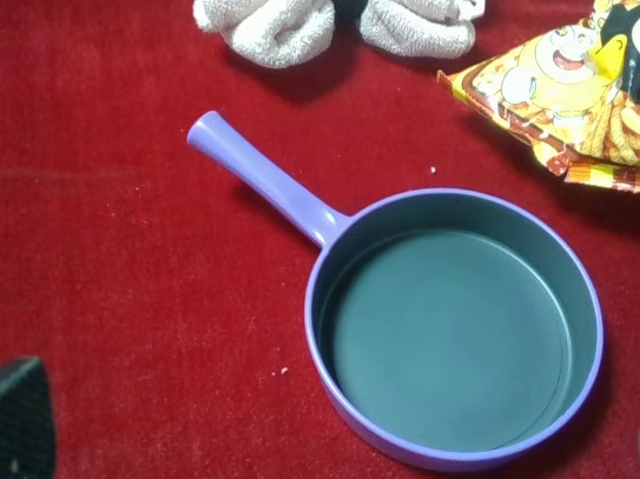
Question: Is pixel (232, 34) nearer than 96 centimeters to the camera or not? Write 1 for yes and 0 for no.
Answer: 1

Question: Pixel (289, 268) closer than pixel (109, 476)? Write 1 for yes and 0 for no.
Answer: 0

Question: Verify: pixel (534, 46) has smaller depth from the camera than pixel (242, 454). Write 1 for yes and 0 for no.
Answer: 0

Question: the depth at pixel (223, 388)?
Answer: 37.6 centimeters.

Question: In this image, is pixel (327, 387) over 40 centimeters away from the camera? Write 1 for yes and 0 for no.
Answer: 0

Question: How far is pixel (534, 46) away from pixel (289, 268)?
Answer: 19.6 centimeters.

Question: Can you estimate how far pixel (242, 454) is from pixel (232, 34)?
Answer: 26.0 centimeters.

